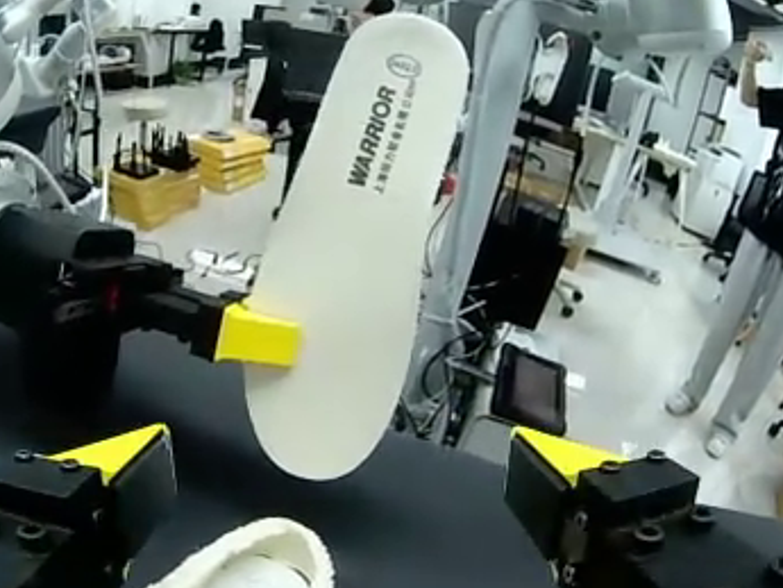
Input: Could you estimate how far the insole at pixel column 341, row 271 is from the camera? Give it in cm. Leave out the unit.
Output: 23.5
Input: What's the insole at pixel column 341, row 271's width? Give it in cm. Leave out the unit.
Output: 7.5
